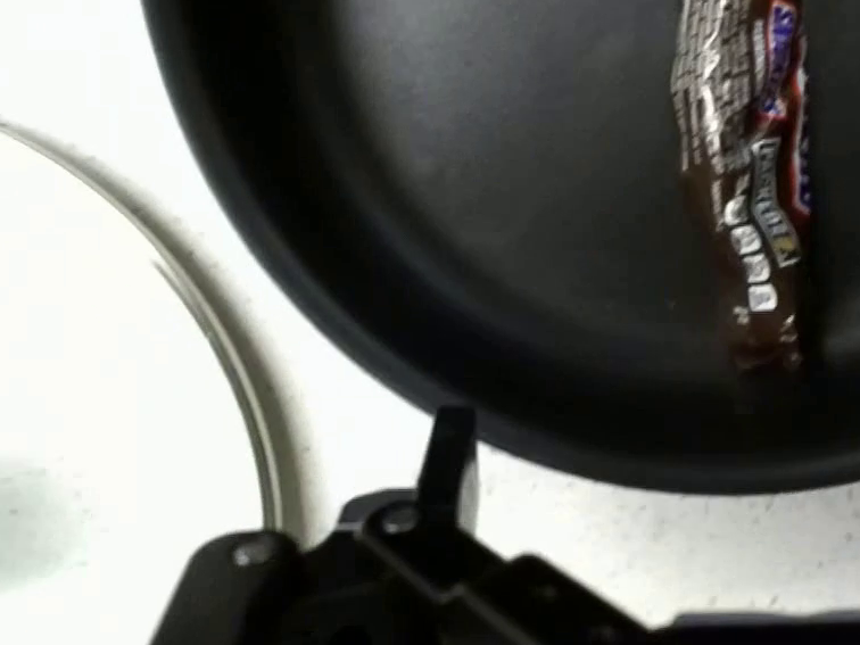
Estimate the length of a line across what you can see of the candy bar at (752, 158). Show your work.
True size ≈ 3.5 cm
Edge pixels: (678, 161), (805, 157)
Size in the image = √((805 − 678)² + (161 − 157)²) = 127 px
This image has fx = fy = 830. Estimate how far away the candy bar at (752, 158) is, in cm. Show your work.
Depth = focal length × true size ÷ size in the image = 830 × 3.5 ÷ 127 = 22.9 cm
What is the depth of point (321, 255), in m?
0.230
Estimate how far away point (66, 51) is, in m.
0.273
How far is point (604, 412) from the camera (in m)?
0.247
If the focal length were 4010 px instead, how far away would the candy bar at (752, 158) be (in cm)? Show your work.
Depth = focal length × true size ÷ size in the image = 4010 × 3.5 ÷ 127 = 110.5 cm
